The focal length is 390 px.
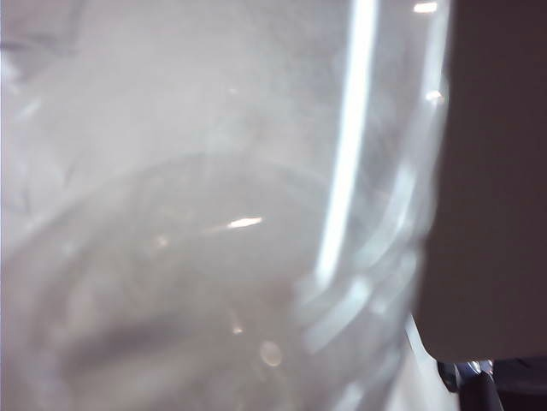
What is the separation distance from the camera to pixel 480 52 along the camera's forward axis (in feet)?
1.44

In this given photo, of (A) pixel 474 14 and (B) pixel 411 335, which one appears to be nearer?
(A) pixel 474 14

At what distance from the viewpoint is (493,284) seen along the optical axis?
49.3 cm

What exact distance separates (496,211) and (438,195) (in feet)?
0.22

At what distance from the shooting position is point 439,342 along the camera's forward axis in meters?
0.54

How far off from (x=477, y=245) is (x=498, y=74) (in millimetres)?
205

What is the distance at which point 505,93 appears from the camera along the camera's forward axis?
44.0 centimetres

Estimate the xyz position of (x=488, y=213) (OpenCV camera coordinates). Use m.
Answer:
(0.257, 0.011, 0.478)

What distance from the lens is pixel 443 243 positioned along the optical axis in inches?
20.07

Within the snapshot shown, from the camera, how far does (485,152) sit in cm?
46.5

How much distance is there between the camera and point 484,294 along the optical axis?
0.50m

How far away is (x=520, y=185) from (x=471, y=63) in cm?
15.2

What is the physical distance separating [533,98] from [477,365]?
59.0 centimetres

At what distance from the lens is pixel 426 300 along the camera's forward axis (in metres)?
0.54

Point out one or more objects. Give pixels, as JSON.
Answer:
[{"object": "bottle", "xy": [214, 215]}]

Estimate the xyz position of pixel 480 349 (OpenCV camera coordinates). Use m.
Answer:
(0.270, 0.194, 0.521)
